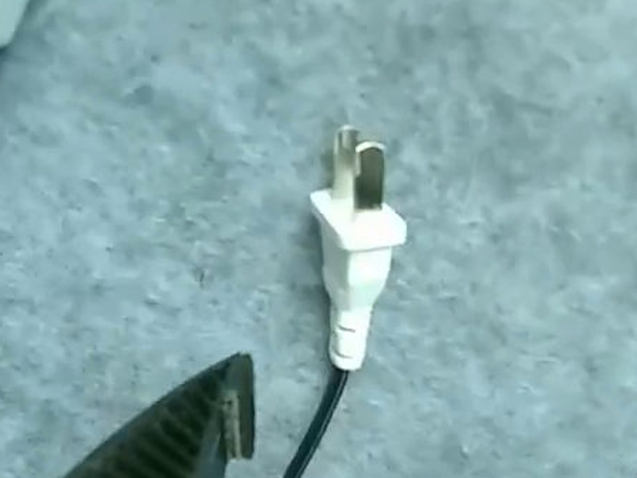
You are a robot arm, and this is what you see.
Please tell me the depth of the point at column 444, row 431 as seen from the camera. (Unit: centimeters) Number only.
16.0
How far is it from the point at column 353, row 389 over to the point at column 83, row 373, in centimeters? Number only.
6.5
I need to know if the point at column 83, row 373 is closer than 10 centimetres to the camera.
No
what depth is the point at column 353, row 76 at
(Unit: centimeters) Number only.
13.3
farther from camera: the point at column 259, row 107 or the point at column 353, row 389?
point at column 353, row 389
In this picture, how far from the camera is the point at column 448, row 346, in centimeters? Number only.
15.3
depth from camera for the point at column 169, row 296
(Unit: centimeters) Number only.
14.7
